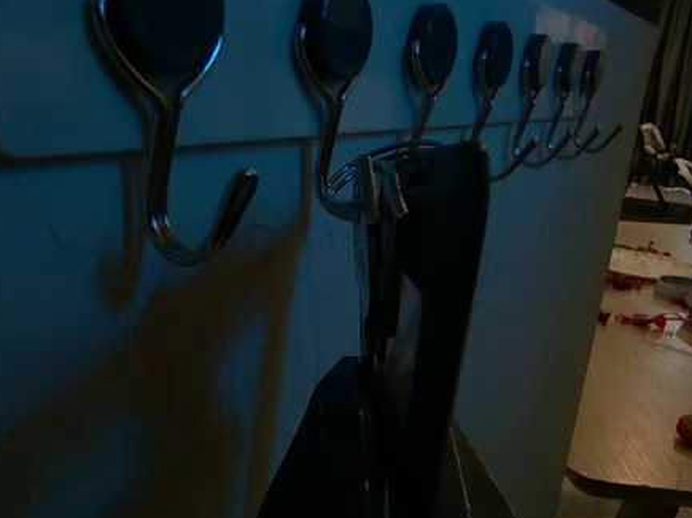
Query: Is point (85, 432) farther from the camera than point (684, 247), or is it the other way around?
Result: point (684, 247)
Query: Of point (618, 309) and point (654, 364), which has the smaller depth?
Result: point (654, 364)
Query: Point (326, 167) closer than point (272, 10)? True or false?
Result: false
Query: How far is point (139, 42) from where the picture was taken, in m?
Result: 0.08 meters
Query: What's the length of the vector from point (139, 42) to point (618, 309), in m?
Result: 0.93 meters
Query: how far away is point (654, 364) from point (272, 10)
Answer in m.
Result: 0.75 meters
